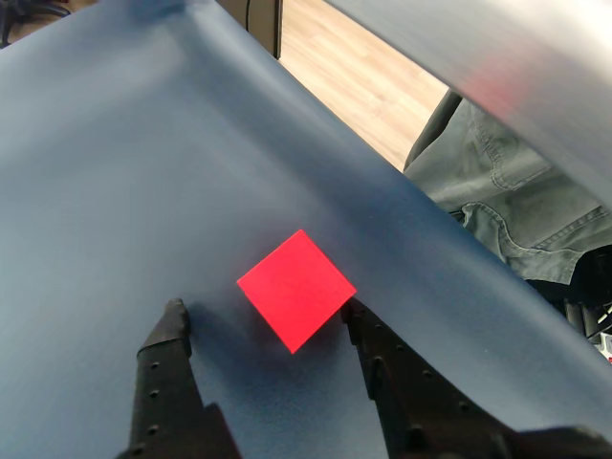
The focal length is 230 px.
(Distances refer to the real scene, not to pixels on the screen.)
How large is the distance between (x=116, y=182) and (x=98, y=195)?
1.2cm

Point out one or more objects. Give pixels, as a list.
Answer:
- wooden floor [344, 67]
- red cube [296, 289]

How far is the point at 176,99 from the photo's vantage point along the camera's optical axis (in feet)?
0.503

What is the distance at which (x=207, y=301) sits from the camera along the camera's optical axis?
4.84 inches

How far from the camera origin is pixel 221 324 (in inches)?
4.76

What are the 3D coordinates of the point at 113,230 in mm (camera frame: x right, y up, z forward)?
(-101, -1, 128)

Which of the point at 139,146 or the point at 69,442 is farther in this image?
the point at 139,146

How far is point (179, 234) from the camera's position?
0.130 m

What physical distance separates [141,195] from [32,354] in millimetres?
92

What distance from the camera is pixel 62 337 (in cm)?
11.4

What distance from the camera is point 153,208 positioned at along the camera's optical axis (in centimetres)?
13.3

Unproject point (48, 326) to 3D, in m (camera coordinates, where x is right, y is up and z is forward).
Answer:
(-0.124, -0.048, 0.114)

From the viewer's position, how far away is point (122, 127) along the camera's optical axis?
0.474ft

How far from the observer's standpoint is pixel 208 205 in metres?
0.136

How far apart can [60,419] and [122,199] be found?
109 millimetres

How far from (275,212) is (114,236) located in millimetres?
88
